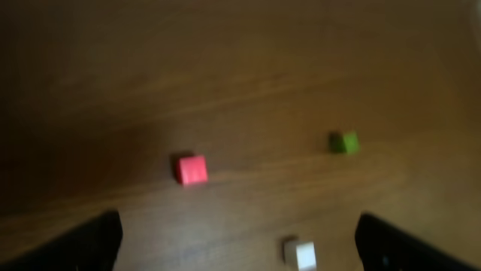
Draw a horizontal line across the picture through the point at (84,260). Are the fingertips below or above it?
above

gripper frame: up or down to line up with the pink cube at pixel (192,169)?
down

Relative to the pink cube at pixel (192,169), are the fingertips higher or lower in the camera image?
lower

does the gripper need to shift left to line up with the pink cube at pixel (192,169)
yes

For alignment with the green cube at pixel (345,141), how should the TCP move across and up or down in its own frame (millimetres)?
right by 141 millimeters and down by 87 millimeters

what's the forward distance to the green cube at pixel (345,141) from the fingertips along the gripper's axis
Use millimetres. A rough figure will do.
244 millimeters

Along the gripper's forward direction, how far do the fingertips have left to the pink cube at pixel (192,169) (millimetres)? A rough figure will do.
134 millimeters

